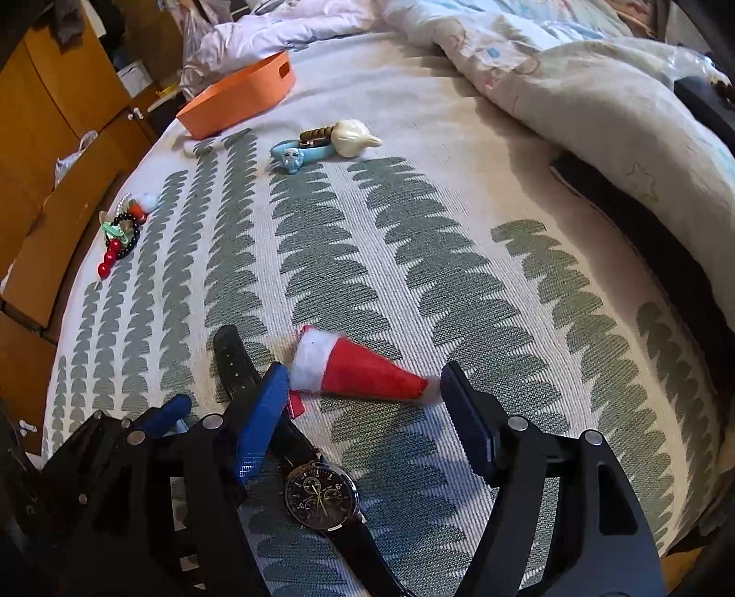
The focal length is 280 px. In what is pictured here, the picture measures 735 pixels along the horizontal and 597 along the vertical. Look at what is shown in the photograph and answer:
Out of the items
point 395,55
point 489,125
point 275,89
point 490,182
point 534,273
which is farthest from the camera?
point 395,55

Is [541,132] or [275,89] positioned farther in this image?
[275,89]

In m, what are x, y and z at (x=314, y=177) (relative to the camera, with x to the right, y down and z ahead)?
(-0.037, -0.091, 0.205)

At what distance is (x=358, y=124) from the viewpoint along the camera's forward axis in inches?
7.78

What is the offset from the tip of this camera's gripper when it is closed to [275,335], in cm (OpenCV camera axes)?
(-4.8, -1.4, 2.0)

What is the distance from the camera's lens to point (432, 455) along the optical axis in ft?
0.364

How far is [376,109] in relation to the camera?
26.8 cm

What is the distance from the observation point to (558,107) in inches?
6.02

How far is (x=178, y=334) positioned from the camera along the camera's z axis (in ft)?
0.575

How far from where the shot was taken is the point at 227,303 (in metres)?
0.167

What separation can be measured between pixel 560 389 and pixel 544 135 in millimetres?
221

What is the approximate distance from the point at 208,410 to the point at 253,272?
91 mm

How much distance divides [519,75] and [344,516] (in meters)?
0.359

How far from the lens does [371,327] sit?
0.465 ft

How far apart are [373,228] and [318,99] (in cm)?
26.5

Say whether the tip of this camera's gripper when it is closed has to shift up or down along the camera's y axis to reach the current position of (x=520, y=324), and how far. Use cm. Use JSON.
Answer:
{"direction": "up", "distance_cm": 2.2}

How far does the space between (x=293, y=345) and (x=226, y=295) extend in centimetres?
6.3

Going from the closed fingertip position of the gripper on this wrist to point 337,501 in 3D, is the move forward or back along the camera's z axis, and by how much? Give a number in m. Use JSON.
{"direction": "back", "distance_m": 0.022}

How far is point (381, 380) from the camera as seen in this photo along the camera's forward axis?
115 millimetres

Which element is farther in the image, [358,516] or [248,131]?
[248,131]

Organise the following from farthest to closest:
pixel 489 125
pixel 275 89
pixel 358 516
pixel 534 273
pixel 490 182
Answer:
1. pixel 275 89
2. pixel 489 125
3. pixel 490 182
4. pixel 534 273
5. pixel 358 516

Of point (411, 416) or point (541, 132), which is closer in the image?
point (411, 416)

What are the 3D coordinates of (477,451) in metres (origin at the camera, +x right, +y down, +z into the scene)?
(0.033, 0.045, 0.068)

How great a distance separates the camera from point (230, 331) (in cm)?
14.7

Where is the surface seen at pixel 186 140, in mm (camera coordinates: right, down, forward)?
(-307, -270, 373)

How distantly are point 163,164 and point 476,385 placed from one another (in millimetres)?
532

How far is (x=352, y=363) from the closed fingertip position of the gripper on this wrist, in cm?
1.7
